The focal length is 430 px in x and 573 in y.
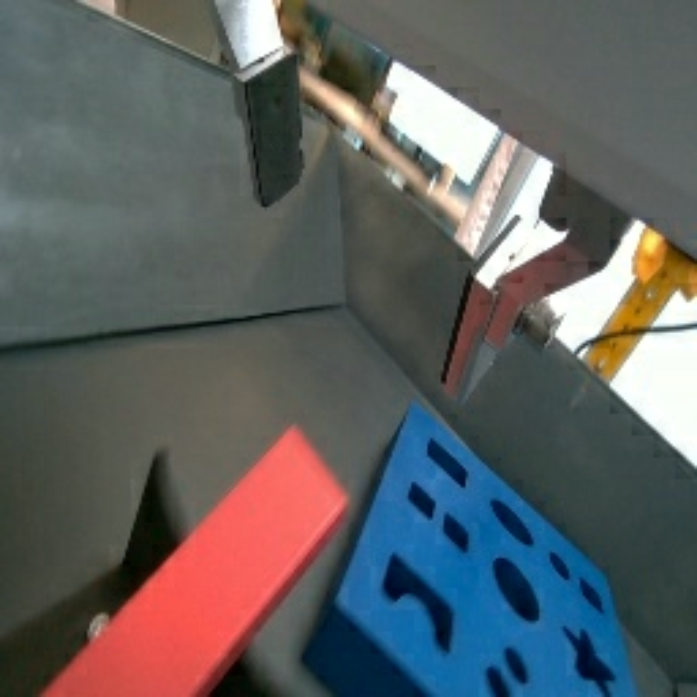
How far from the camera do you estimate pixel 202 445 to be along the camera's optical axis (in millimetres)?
333

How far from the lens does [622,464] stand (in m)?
0.481

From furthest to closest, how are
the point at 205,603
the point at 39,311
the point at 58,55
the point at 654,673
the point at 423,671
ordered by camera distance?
the point at 654,673, the point at 58,55, the point at 39,311, the point at 423,671, the point at 205,603

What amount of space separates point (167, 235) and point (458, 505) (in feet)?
1.059

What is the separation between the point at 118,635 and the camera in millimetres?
166

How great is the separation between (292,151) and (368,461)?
30.7cm

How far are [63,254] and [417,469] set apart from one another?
31.3 centimetres

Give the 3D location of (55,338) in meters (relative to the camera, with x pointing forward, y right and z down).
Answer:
(0.316, -0.214, -0.005)

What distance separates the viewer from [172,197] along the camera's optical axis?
0.408m

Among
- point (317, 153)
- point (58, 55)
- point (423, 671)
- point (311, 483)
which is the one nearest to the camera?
point (311, 483)

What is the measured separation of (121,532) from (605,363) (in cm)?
54.9

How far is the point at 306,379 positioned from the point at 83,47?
0.300 metres

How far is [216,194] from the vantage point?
1.481 feet

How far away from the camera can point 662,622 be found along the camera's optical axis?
457 mm

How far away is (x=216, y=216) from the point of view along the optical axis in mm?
449

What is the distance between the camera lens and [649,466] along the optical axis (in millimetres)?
470

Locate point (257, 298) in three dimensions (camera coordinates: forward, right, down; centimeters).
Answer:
(48.7, -9.5, -4.3)

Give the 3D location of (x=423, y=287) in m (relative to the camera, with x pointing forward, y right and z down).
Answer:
(0.589, 0.115, -0.064)

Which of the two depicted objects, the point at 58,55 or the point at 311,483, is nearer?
the point at 311,483

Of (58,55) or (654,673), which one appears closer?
(58,55)

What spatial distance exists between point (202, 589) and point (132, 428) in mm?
167

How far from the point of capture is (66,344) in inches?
12.82

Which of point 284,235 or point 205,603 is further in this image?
point 284,235
